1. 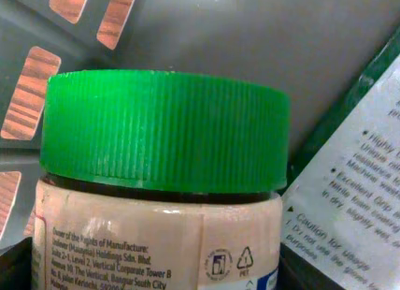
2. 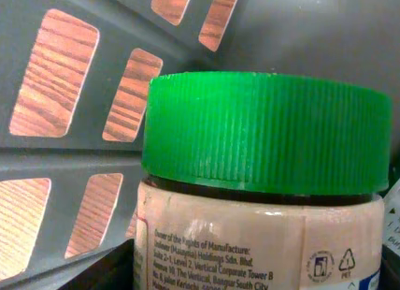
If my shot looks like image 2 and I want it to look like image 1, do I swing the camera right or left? Right
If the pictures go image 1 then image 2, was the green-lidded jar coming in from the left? Yes
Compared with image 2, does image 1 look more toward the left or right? Right
